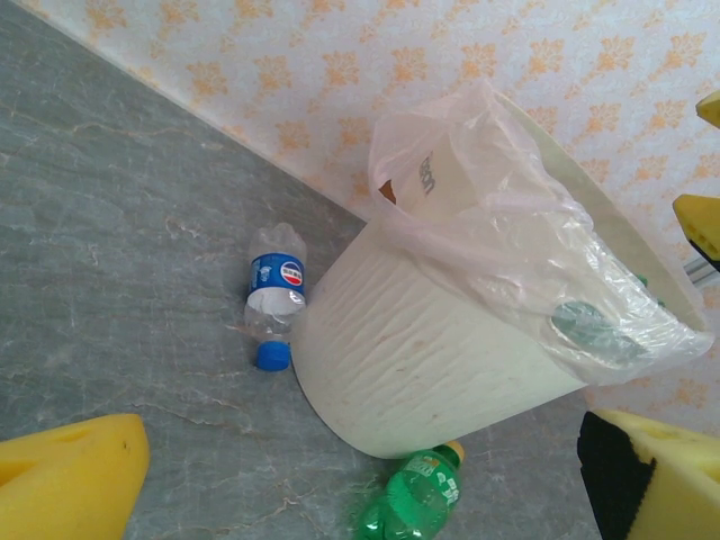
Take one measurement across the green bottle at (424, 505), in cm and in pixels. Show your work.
Actual size ≈ 5.9 cm
Opposite edges: (390, 478), (445, 522)
Apparent size = √((445 − 390)² + (522 − 478)²) = 70 px
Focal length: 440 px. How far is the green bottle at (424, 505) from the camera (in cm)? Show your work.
Distance = focal length × actual size ÷ apparent size = 440 × 5.9 ÷ 70 = 37.1 cm
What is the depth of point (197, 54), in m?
0.597
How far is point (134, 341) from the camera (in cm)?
36.4
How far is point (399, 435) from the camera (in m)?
0.409
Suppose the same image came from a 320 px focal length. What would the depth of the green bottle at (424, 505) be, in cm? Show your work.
Distance = focal length × actual size ÷ apparent size = 320 × 5.9 ÷ 70 = 27.0 cm
